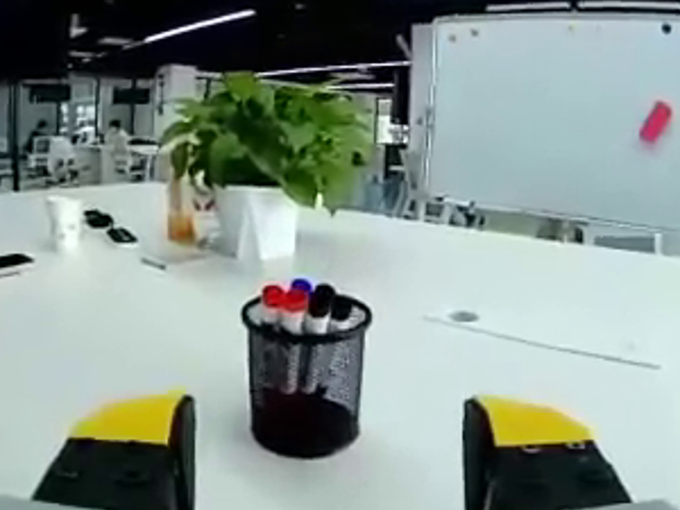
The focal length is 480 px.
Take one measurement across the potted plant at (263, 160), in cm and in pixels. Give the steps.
Real size ≈ 28.5 cm
Opposite edges: (216, 192), (350, 103)
Size in pixels = √((350 - 216)² + (192 - 103)²) = 161 px
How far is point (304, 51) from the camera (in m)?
5.33
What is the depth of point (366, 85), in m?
5.30
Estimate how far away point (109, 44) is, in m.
5.13
